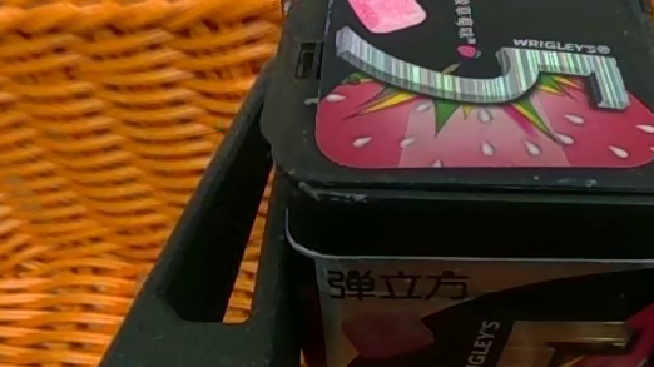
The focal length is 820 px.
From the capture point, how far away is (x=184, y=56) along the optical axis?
204 mm

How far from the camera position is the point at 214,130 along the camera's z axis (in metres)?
0.219

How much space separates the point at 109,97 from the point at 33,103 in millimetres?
22

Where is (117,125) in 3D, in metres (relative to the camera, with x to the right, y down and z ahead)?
(-0.056, -0.016, 0.222)

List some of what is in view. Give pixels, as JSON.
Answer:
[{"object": "black strawberry gum box", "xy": [490, 152]}]

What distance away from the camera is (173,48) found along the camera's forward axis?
0.203 meters

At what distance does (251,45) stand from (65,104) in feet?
0.183

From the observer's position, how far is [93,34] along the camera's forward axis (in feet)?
0.666

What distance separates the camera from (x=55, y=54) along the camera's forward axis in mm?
209

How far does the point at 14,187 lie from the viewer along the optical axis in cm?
24.5

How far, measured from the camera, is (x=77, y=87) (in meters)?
0.215

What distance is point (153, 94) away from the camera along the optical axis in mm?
213

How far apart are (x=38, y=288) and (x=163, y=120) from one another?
7.3 cm

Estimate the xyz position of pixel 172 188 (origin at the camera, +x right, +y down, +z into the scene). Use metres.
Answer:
(-0.043, 0.001, 0.236)
